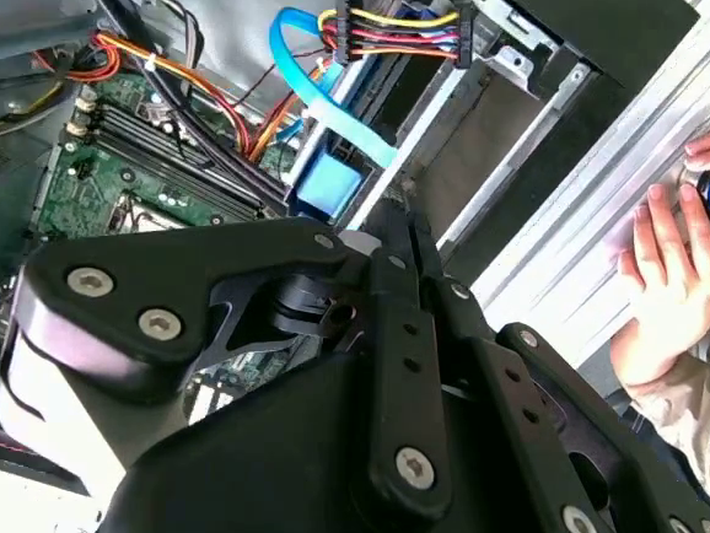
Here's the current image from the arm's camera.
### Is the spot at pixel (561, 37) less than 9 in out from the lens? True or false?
True.

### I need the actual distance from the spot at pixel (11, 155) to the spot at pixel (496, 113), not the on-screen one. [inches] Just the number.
13.2

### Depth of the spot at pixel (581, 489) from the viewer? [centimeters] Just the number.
7.3

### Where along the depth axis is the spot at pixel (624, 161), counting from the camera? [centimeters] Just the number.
39.5

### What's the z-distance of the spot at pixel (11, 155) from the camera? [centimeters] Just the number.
34.3

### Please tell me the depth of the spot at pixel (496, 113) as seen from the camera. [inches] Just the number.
11.6

